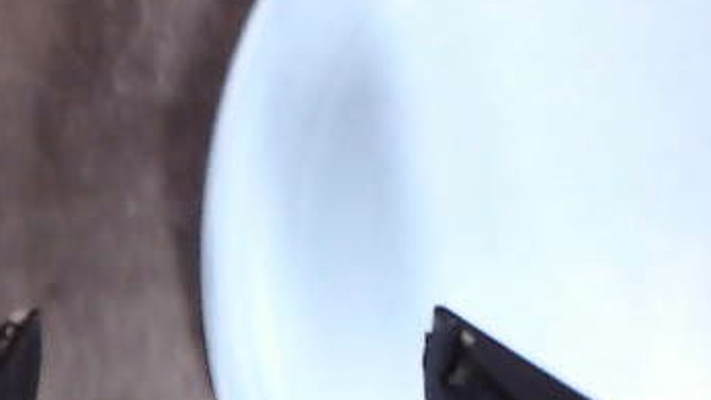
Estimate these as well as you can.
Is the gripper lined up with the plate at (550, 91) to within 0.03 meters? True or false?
False.
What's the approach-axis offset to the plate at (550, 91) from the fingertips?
Around 87 millimeters.
